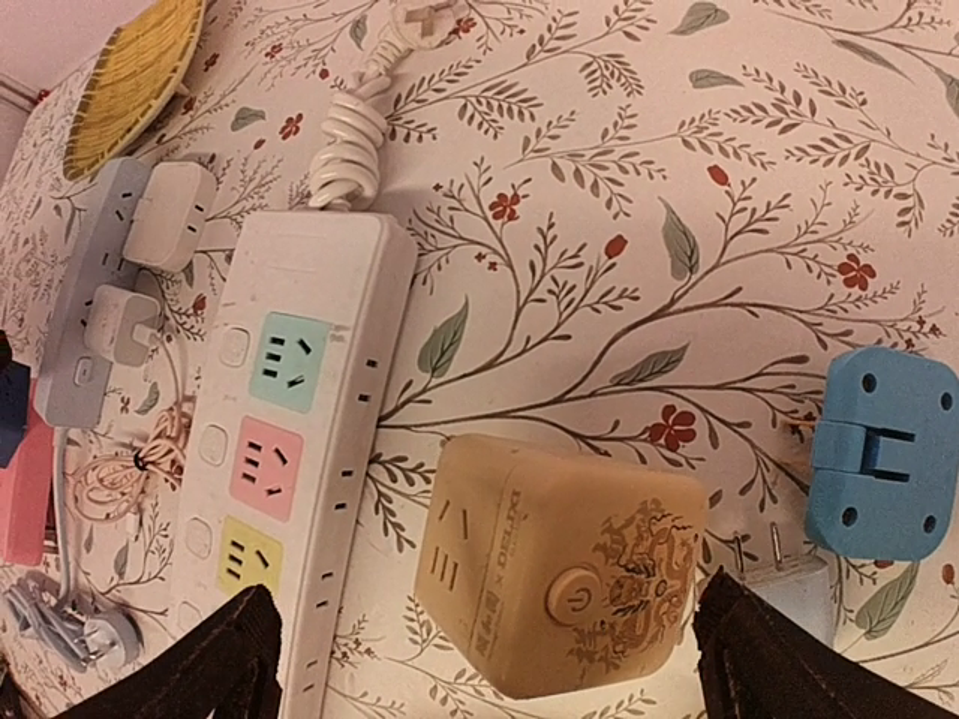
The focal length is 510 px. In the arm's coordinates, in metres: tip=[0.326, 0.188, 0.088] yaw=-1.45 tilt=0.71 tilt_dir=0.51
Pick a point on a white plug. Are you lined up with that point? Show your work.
White plug: pixel (171, 216)
Spot straight below the gripper: (496, 611)
Gap right in the picture ~ -0.205 m
Gap up in the picture ~ 0.166 m
Picture right, in the arm's axes = (cos(yaw), sin(yaw)) = (cos(-1.45), sin(-1.45)) = (0.121, -0.993)
Picture up, in the arm's axes = (-sin(yaw), cos(yaw)) = (0.993, 0.121)
Move = gap right * picture right + gap up * picture up = -0.205 * (0.121, -0.993) + 0.166 * (0.993, 0.121) = (0.140, 0.224) m
New position = tip + move = (0.326, 0.188) + (0.140, 0.224) = (0.466, 0.412) m
Distance to move = sqrt(0.140**2 + 0.224**2) = 0.264 m
Lined up (within 0.02 m)? 0.264 >= 0.02, so no
